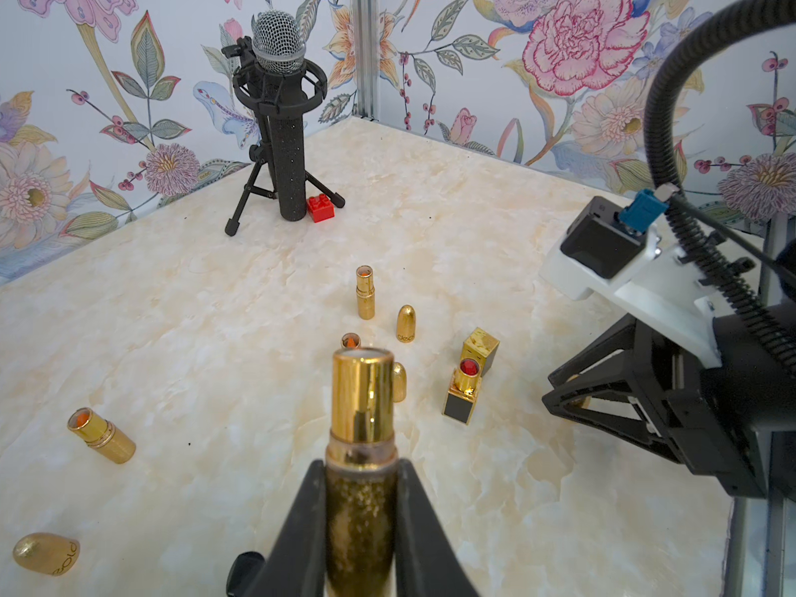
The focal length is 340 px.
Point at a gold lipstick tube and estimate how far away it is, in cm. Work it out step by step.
Pixel: (362, 448)
Edge pixels: (325, 471), (396, 473)
Apparent span = √((396 - 325)² + (473 - 471)²) = 71 px
True span ≈ 1.8 cm
Depth = focal length × true span / apparent span = 340 × 1.8 / 71 = 8.6 cm
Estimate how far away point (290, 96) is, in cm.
34.8
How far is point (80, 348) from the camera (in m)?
0.359
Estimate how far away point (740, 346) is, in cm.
16.5
